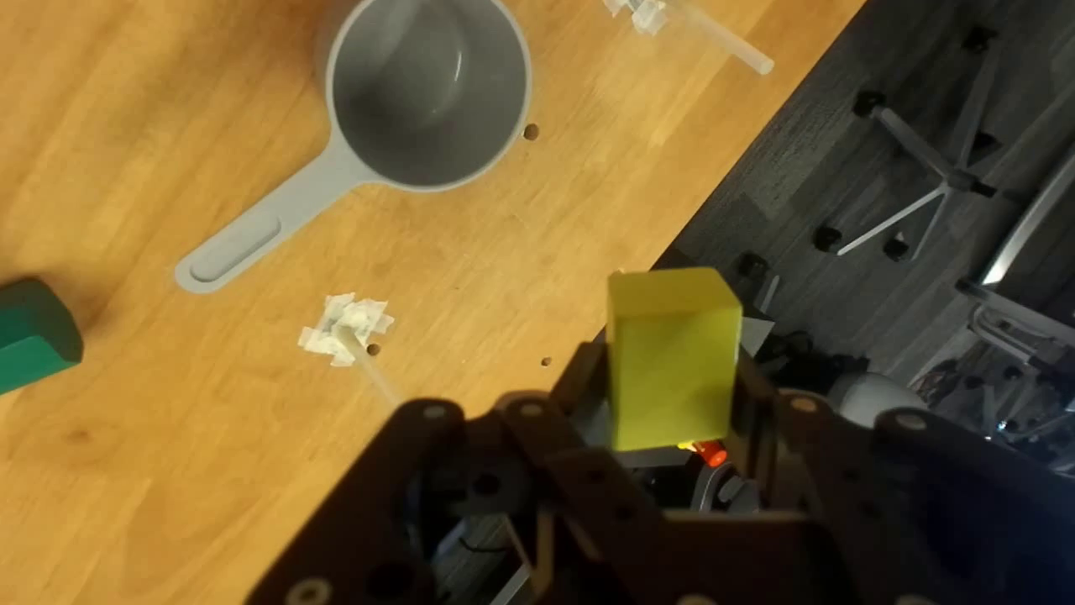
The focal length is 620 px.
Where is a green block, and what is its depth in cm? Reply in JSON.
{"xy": [39, 330], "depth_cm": 25.0}
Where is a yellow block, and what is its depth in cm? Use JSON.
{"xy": [673, 307], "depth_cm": 13.4}
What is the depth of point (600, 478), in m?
0.095
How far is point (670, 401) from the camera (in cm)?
14.0
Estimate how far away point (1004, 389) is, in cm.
307.8
